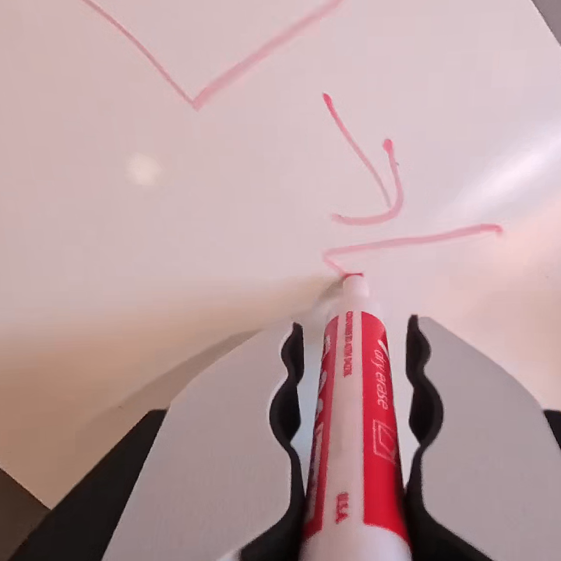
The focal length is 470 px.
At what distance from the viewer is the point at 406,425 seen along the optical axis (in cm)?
15.8

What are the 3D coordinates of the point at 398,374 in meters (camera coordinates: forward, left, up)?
(0.158, -0.042, -0.033)

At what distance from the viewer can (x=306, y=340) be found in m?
0.160

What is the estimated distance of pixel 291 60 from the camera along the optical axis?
0.527 feet

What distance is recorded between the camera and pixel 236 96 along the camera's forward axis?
6.35 inches

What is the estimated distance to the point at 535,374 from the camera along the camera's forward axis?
15.7 centimetres

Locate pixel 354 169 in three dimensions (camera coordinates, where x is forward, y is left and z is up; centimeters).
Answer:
(16.0, -2.6, 3.5)

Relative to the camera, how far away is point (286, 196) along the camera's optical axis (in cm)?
16.1

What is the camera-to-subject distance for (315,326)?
160mm

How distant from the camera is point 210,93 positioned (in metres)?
0.162

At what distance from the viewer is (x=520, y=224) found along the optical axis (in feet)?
0.515

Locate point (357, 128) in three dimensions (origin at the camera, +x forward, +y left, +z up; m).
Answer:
(0.160, -0.027, 0.048)
